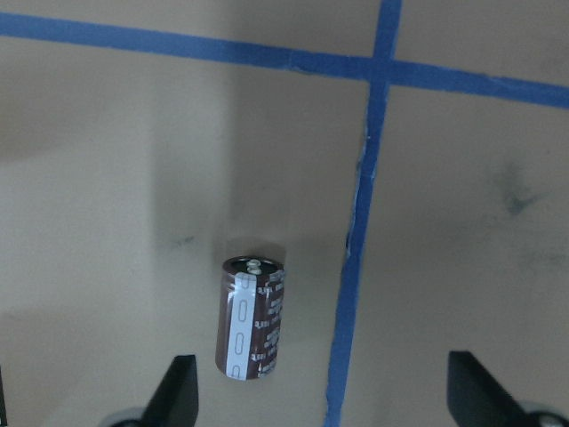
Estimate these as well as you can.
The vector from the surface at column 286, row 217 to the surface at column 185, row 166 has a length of five centimetres.
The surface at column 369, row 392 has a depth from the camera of twenty-three centimetres.
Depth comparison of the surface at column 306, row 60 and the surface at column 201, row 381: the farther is the surface at column 201, row 381.
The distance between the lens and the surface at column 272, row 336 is nineteen centimetres.
